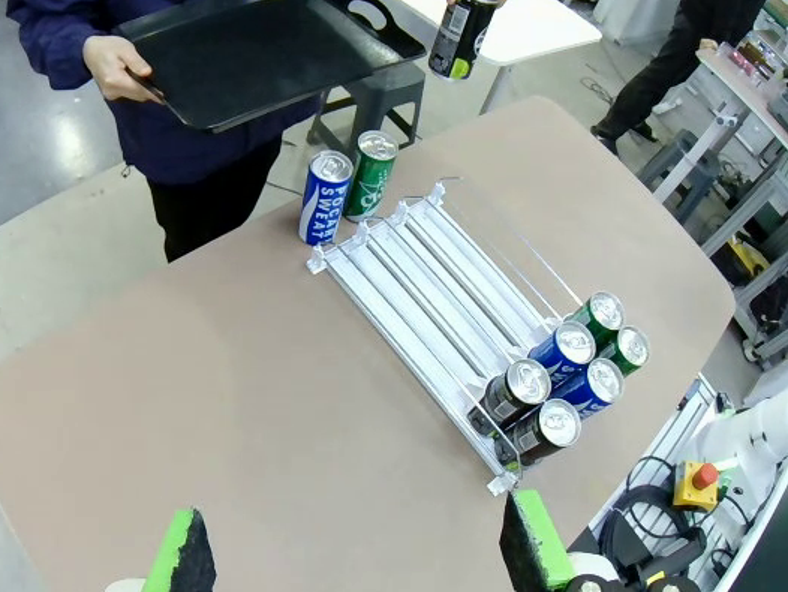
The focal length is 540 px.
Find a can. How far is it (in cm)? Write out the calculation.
Position in the image: (330, 168)
Edge pixels: (305, 194), (343, 202)
Size in the image = √((343 - 305)² + (202 - 194)²) = 39 px
Physical size ≈ 4.8 cm
Distance from the camera = focal length × physical size / size in the image = 540 × 4.8 / 39 = 66.5 cm
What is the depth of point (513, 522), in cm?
12.8
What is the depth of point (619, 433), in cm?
67.3
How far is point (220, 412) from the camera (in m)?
0.61
